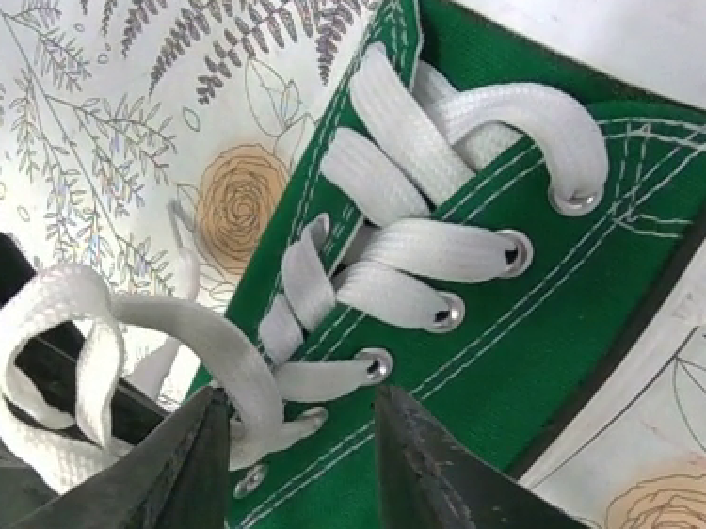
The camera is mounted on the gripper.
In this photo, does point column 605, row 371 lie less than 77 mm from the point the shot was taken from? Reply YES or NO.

NO.

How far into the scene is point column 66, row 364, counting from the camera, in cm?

Approximately 13.3 cm.

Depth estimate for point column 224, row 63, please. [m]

Approximately 0.244 m.

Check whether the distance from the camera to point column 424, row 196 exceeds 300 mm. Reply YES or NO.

NO.

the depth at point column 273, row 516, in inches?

Approximately 7.1 in.

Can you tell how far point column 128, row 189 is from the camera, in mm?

Approximately 268 mm.

